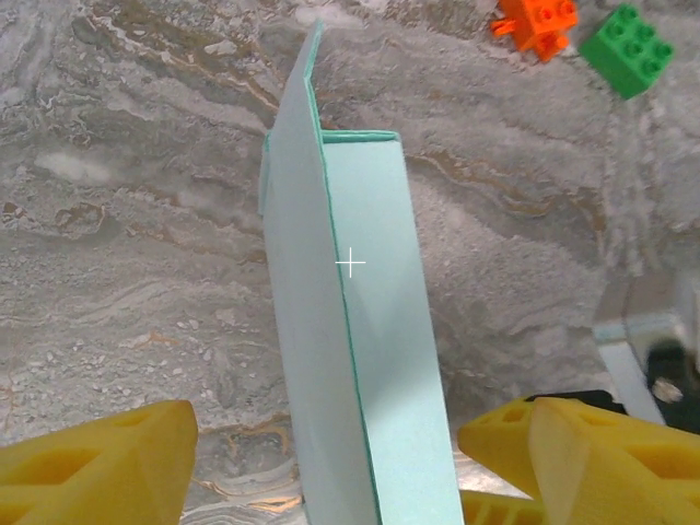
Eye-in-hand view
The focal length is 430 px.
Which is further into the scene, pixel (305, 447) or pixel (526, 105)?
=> Pixel (526, 105).
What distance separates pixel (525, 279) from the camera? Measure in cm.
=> 25.4 centimeters.
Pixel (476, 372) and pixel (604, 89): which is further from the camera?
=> Pixel (604, 89).
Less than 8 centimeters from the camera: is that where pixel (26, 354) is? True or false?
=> False.
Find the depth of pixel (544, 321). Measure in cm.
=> 25.4 centimeters.
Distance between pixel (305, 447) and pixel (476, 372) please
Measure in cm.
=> 10.8 centimeters.
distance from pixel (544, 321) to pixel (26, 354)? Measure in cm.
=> 27.1 centimeters.
